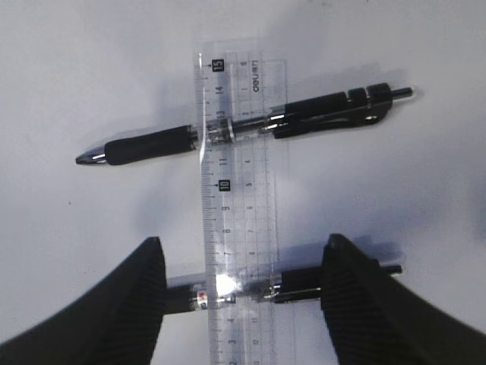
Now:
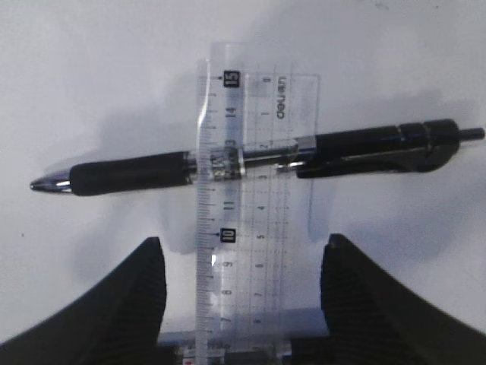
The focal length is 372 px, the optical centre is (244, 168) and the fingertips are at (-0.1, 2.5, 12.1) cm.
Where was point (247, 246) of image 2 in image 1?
[240, 193]
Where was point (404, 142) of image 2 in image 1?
[351, 103]
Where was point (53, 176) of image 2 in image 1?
[90, 151]
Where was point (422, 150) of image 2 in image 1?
[365, 108]
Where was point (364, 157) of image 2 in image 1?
[323, 117]
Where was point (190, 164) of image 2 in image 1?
[192, 134]
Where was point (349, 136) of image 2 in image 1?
[309, 101]
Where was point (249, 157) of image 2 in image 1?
[236, 125]
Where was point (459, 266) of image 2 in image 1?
[406, 198]
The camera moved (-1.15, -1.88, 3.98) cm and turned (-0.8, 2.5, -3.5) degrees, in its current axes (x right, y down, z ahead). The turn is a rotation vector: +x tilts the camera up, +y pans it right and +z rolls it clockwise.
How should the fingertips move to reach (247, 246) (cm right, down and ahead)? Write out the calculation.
Match in image 1: (240, 193)
Lens distortion: small
Without the rotation = (240, 193) rotated by (0.8, -2.5, 3.5) degrees = (222, 187)
Disparity in y = 187 - 246 = -59 px
Pixels from centre = 187 - 168 = 19 px
Depth = (focal length × move down - pixels from centre × move ahead) / disparity = (372 × (-1.88) - 19 × 3.98) / (-59) = (-699.36 - 75.62) / (-59) = -774.98 / (-59) = 13.1 cm
Right of the camera = (x - centre x) × depth / focal length = (247 - 244) × 13.1 / 372 = 0.1 cm
Down from the camera = (y - centre y) × depth / focal length = (246 - 168) × 13.1 / 372 = 2.7 cm
From the fingertips = (right, down, depth) - fingertips = (0.1, 2.7, 13.1) - (-0.1, 2.5, 12.1) = (0.2, 0.2, 1.0) cm
If I closed now, would that point be between the fingertips? maybe
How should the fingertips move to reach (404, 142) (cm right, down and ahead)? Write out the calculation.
Match in image 1: (351, 103)
Lens distortion: small
Without the rotation = (351, 103) rotated by (0.8, -2.5, 3.5) degrees = (338, 105)
Disparity in x = 338 - 404 = -66 px
Pixels from centre = 338 - 244 = 94 px
Depth = (focal length × move right - pixels from centre × move ahead) / disparity = (372 × (-1.15) - 94 × 3.98) / (-66) = (-427.8 - 374.12) / (-66) = -801.92 / (-66) = 12.2 cm
Right of the camera = (x - centre x) × depth / focal length = (404 - 244) × 12.2 / 372 = 5.2 cm
Down from the camera = (y - centre y) × depth / focal length = (142 - 168) × 12.2 / 372 = -0.9 cm
From the fingertips = (right, down, depth) - fingertips = (5.2, -0.9, 12.2) - (-0.1, 2.5, 12.1) = (5.3, -3.4, 0.1) cm
If I closed now, would that point be between the fingertips? no
